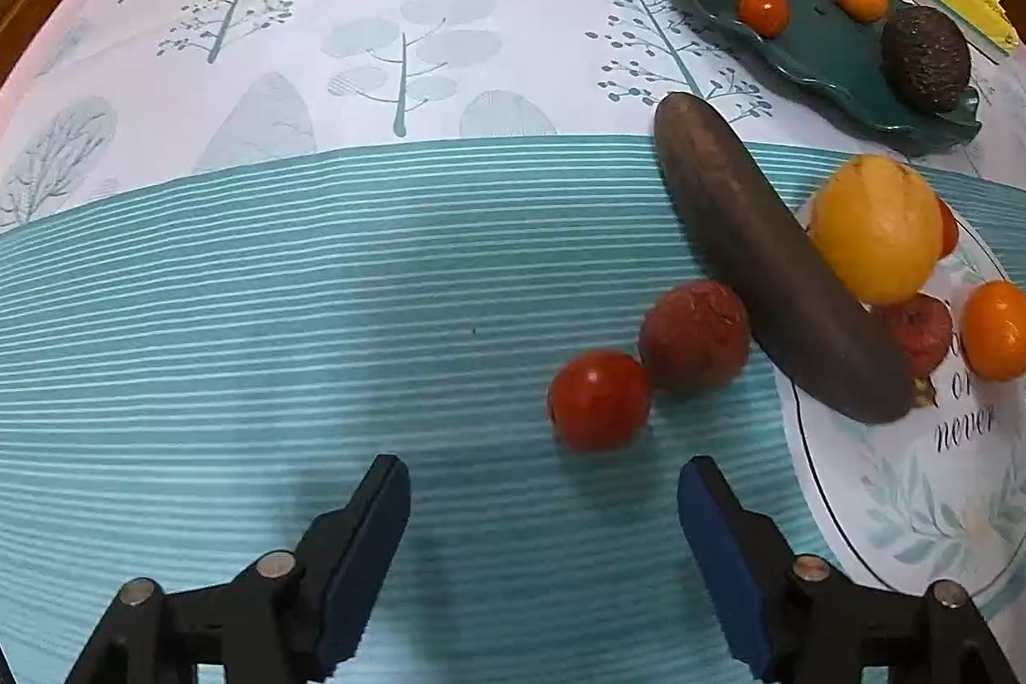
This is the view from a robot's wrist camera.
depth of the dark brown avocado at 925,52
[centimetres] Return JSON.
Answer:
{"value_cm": 18.7}
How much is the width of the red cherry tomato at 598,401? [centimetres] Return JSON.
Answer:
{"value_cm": 2.7}
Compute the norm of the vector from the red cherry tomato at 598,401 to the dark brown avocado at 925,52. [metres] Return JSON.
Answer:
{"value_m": 0.271}
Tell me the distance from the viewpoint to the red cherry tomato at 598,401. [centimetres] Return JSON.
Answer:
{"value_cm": 12.5}
